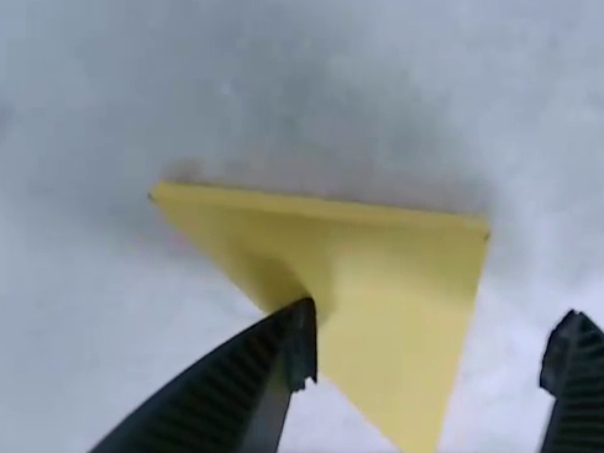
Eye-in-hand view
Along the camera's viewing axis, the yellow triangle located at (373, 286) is 0.130 meters out.
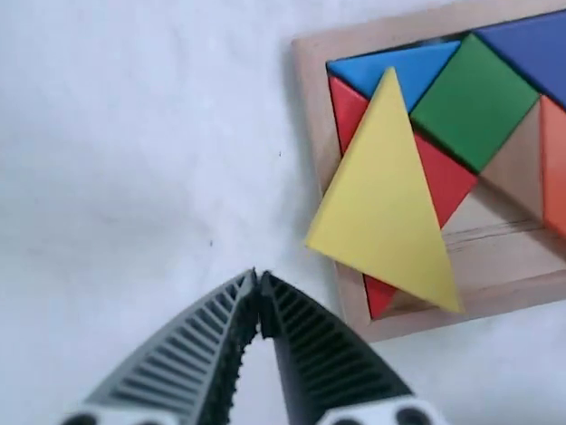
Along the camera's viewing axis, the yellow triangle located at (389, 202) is 0.143 meters out.
